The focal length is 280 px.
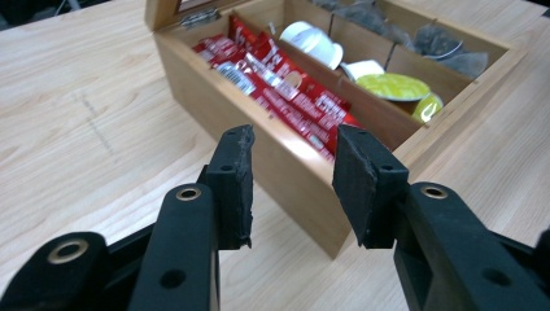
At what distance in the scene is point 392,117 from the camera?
0.192 m

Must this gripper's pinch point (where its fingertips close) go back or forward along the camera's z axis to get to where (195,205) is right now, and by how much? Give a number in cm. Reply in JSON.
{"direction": "back", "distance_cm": 4.2}

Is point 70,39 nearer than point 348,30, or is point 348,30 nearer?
point 348,30

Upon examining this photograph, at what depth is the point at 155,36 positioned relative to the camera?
24.9cm

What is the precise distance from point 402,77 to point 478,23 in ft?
1.028

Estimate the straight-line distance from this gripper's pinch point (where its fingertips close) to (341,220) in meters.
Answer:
0.065

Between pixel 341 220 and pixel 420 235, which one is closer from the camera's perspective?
pixel 420 235

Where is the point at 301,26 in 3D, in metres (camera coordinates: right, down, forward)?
(0.027, -0.131, 0.283)

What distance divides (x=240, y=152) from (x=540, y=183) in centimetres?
28.6

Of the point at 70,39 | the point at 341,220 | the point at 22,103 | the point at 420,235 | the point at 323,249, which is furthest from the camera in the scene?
the point at 70,39

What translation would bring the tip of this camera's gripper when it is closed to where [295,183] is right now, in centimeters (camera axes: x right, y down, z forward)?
(0.3, 1.6, 6.8)

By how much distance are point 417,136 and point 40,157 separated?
12.06 inches

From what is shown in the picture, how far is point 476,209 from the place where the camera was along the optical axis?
225mm

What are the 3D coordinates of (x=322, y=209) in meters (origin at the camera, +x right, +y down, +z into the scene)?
(0.028, 0.032, 0.170)

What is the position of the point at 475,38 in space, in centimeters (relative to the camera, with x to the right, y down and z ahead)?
(18.0, -10.6, 25.1)

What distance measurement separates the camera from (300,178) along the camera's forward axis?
0.171 meters

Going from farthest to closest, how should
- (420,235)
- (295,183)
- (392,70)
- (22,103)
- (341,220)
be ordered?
(22,103) > (392,70) > (295,183) > (341,220) > (420,235)

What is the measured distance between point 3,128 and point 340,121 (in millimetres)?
316

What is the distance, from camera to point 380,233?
84 mm

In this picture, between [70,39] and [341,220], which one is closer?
[341,220]

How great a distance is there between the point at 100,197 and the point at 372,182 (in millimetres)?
225

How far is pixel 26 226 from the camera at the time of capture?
20.9 centimetres

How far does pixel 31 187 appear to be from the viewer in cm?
23.0

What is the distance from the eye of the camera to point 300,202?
0.189 metres

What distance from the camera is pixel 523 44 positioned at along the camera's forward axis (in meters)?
0.387

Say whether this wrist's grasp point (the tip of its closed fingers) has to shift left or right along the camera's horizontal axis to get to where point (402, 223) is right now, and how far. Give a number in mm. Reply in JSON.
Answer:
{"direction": "right", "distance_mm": 25}

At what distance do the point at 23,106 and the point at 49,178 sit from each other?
0.369 ft
